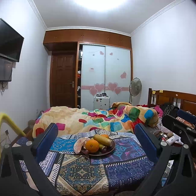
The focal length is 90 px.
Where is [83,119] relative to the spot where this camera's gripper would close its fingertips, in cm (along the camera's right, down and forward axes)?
(-14.3, 18.9, 79.6)

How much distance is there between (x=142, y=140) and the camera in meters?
0.095

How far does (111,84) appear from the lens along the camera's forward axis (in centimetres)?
239.6

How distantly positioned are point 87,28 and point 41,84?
202.1 cm

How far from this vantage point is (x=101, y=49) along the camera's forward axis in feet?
7.385

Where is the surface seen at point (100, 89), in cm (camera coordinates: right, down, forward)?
(6.4, -21.4, 236.8)

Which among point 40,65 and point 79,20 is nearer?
point 79,20

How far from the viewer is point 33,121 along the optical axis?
160.0 cm

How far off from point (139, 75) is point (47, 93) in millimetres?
2743

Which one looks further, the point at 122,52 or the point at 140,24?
the point at 122,52

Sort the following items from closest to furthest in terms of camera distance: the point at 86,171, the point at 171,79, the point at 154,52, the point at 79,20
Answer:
the point at 86,171 → the point at 171,79 → the point at 154,52 → the point at 79,20

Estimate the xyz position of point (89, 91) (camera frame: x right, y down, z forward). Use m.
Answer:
(-0.214, -0.158, 2.334)

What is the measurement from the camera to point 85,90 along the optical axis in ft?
7.597

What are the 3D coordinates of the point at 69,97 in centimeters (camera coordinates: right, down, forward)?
(-87.7, -1.6, 279.7)

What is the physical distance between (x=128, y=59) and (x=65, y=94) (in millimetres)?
2152

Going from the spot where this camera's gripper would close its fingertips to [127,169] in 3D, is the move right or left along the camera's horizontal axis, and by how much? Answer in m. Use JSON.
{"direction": "right", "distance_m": 0.121}

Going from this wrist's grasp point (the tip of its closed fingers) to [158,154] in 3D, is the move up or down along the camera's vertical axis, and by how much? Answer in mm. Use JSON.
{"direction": "down", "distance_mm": 19}

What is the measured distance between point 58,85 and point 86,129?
2397 mm

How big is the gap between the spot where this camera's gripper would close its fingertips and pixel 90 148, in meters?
0.315

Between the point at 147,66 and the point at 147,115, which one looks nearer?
the point at 147,115

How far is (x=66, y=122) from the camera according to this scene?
791mm

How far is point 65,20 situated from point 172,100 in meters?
2.887

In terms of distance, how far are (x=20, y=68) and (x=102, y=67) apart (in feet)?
6.251

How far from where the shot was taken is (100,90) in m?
2.368

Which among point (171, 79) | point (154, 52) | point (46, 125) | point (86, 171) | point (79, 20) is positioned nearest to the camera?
point (86, 171)

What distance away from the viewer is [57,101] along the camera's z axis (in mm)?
2762

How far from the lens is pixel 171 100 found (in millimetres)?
1169
